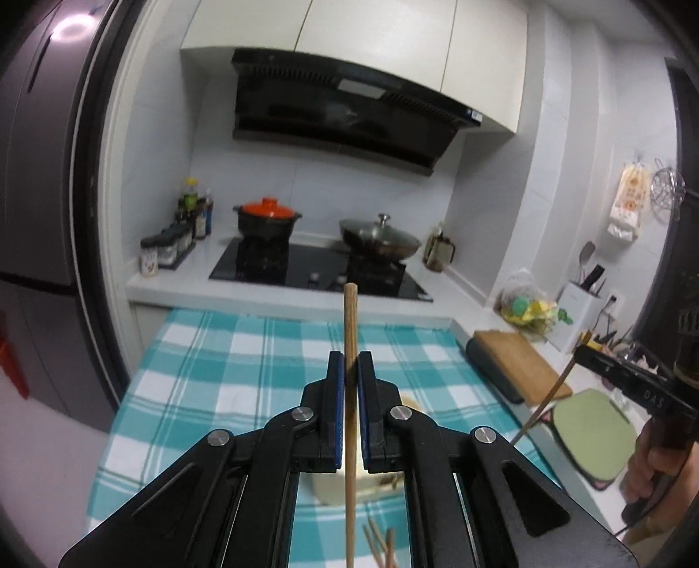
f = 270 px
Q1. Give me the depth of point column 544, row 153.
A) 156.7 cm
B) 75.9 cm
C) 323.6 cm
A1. B

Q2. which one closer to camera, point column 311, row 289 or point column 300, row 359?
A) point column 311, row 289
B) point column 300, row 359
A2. B

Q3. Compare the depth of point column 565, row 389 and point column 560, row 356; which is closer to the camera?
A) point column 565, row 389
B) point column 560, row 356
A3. A

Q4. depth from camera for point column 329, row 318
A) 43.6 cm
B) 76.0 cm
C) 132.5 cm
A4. B

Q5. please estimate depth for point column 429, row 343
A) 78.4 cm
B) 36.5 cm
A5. A

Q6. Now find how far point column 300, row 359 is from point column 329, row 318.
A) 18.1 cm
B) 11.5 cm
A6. A

